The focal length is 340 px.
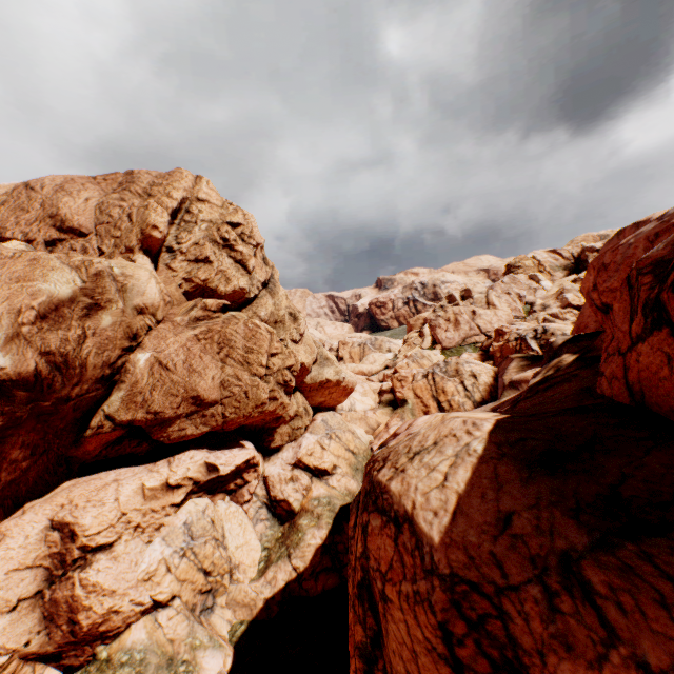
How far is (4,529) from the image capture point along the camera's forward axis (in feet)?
56.2

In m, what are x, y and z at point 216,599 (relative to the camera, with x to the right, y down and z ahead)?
(-7.93, 17.29, 22.17)

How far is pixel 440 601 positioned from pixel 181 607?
741 inches

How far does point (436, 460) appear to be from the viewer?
35.1ft

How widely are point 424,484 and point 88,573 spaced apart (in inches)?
722

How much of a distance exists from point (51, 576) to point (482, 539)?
21.4 m

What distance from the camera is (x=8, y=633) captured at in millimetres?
15336

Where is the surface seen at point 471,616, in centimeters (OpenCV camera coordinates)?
(304, 632, 762)

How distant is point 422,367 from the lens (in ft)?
157

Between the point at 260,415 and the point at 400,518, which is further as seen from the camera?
the point at 260,415

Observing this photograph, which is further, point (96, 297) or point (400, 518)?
point (96, 297)

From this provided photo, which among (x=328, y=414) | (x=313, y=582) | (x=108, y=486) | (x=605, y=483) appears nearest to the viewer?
(x=605, y=483)

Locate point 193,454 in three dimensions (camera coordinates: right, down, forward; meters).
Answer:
(-10.28, 8.40, 24.09)

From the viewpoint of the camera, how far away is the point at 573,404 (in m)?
13.0

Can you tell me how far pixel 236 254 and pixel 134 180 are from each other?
10.4 meters

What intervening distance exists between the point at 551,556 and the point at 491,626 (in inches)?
84.8

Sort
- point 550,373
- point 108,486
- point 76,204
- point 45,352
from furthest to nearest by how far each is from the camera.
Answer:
1. point 76,204
2. point 108,486
3. point 550,373
4. point 45,352

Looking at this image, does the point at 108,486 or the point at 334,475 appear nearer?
the point at 108,486

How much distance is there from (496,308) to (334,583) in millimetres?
44958

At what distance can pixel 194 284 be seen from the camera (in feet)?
91.8

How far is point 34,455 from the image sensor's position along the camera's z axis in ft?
59.0

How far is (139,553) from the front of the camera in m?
19.5

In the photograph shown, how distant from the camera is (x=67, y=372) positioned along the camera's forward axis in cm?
1709
